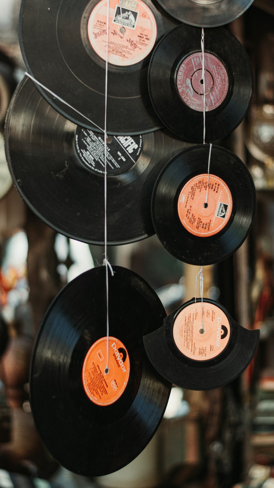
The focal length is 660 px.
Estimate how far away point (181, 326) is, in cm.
95.4
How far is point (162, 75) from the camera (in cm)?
94.7
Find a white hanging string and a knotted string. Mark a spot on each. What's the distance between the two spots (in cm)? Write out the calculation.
White hanging string: pixel (203, 79), depth ≈ 96.3 cm
Knotted string: pixel (200, 291), depth ≈ 98.2 cm
Gap across the image ≈ 31.1 cm
Depth gap = 98.2 - 96.3 = 1.9 cm
Total distance = √(gap across the image² + depth gap²) = √(31.1² + 1.9²) = 31.2 cm
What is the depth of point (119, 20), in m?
0.958
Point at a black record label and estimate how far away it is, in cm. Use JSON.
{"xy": [114, 151], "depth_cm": 98.8}
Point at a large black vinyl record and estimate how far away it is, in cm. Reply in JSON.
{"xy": [81, 380], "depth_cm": 93.6}
